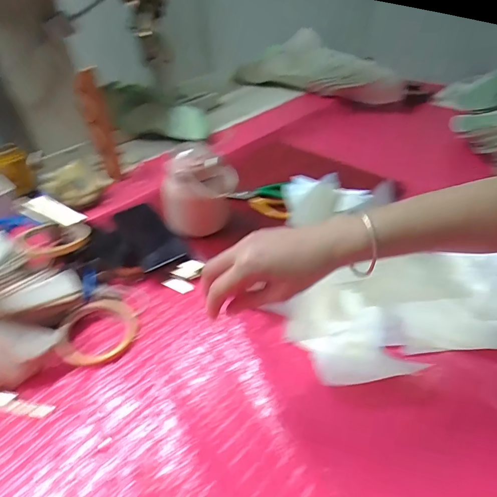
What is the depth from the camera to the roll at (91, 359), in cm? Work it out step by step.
Edges: (61, 328), (138, 328)
Actual size across the view ≈ 9.8 cm
Apparent size = 138 - 61 = 77 px
Focal length ≈ 370 px
Distance = focal length * actual size / apparent size = 370 * 9.8 / 77 = 47.1 cm
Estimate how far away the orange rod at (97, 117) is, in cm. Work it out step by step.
Edges: (81, 69), (119, 180)
Actual size across the view ≈ 20.4 cm
Apparent size = sqrt((119 - 81)^2 + (180 - 69)^2) = 117 px
Distance = focal length * actual size / apparent size = 370 * 20.4 / 117 = 64.5 cm
